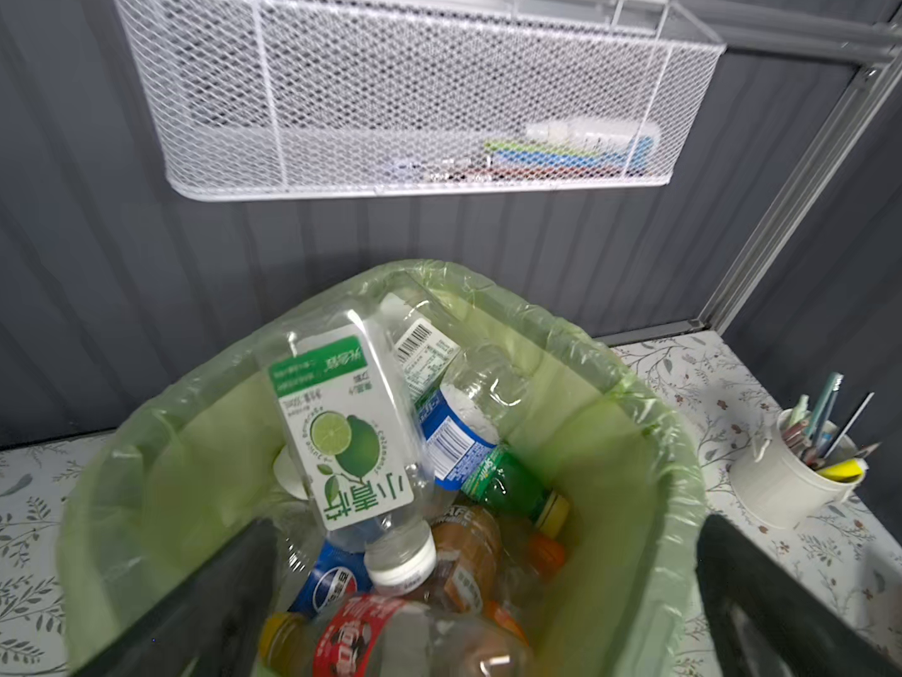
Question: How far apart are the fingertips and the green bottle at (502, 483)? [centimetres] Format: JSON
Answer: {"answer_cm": 25.5}

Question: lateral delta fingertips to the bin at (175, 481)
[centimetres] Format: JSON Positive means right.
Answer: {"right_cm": -15.8}

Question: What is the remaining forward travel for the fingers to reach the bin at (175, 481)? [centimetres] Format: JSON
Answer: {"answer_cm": 9.8}

